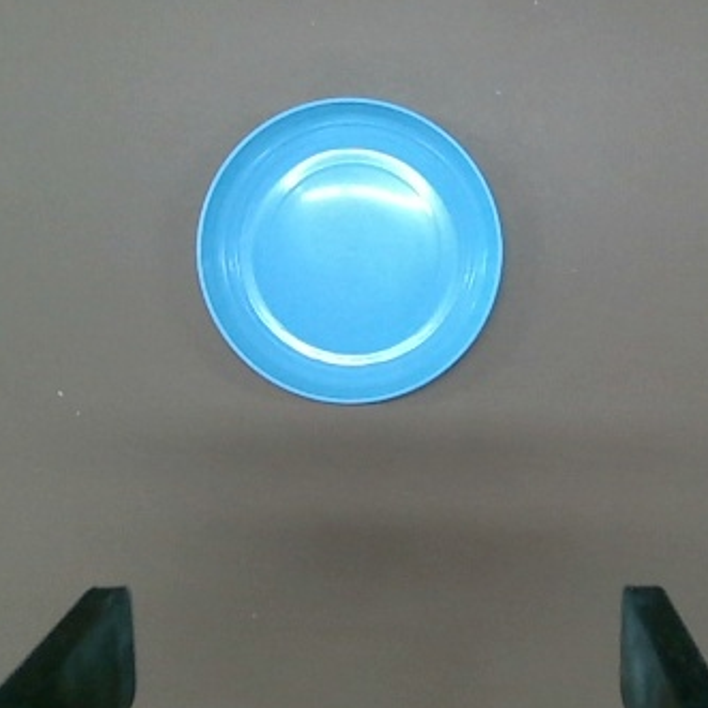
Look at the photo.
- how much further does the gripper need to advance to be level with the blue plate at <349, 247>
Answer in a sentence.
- The blue plate at <349, 247> lies ahead of the gripper tips, along the gripper axis, by 0.398 m.
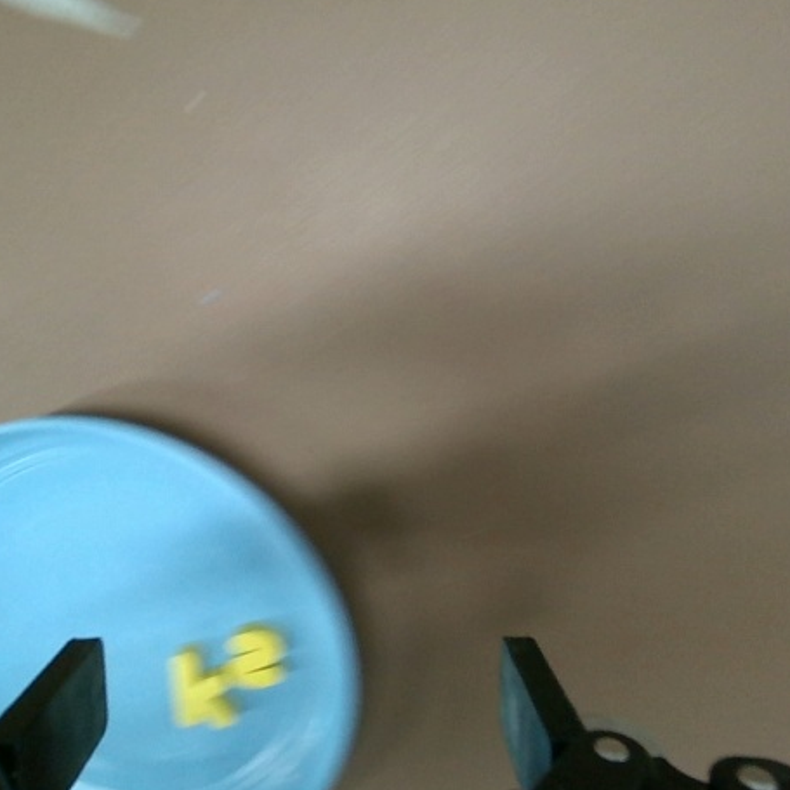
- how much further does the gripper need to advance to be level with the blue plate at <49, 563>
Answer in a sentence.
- The blue plate at <49, 563> lies ahead of the gripper tips, along the gripper axis, by 0.099 m.
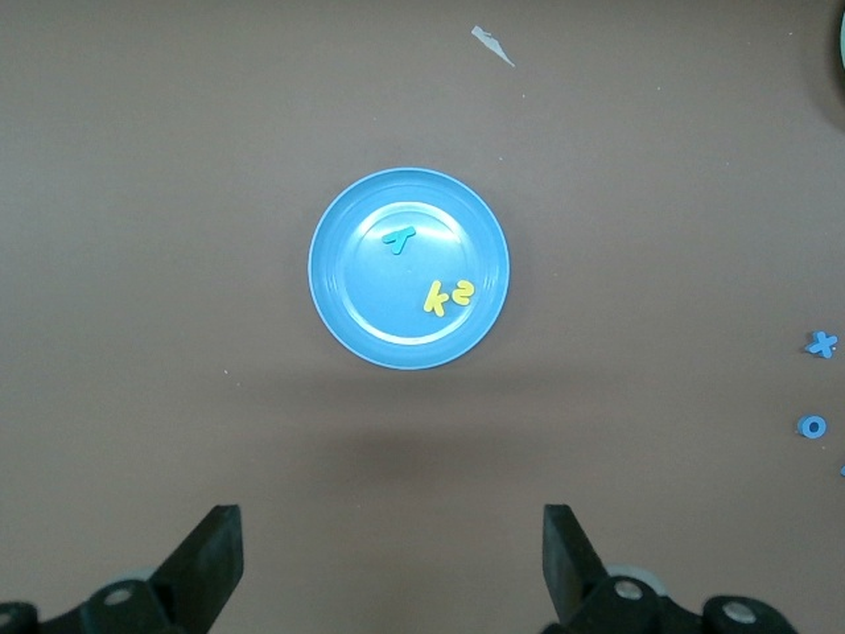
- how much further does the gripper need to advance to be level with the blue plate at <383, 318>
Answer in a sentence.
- The blue plate at <383, 318> lies ahead of the gripper tips, along the gripper axis, by 0.366 m.
